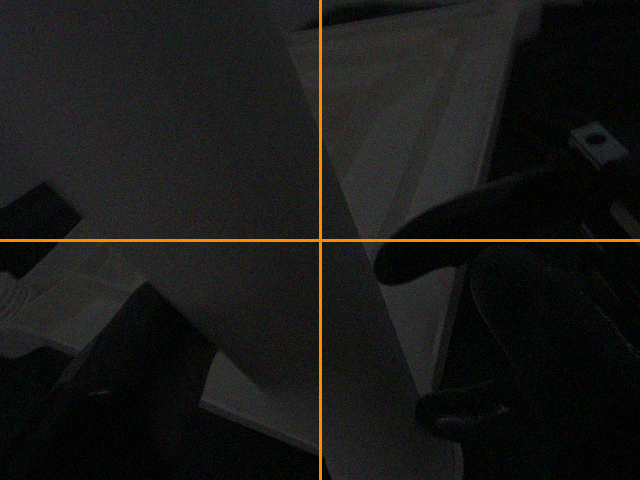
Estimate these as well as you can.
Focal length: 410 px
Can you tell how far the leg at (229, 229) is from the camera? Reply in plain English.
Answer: Depth: 6 centimetres.
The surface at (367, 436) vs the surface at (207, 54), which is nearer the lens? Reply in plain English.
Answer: The surface at (207, 54), by the look of it.
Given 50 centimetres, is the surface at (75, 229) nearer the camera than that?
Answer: yes
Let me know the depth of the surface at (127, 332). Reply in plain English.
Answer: 6 centimetres.
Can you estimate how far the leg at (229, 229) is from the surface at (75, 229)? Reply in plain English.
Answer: They're about 33 centimetres apart.
